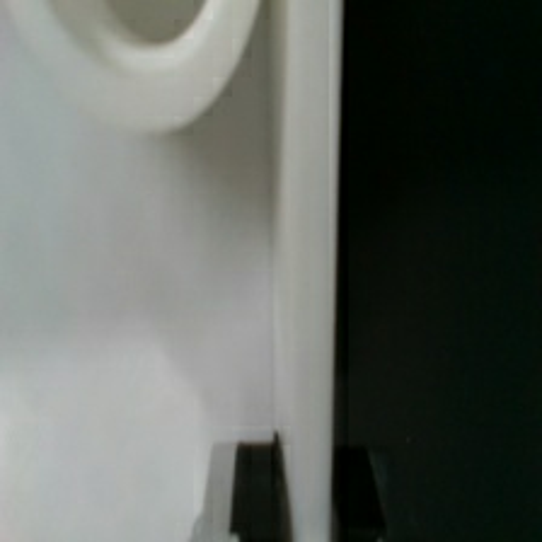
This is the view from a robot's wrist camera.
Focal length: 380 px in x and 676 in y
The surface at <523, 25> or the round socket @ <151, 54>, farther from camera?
surface at <523, 25>
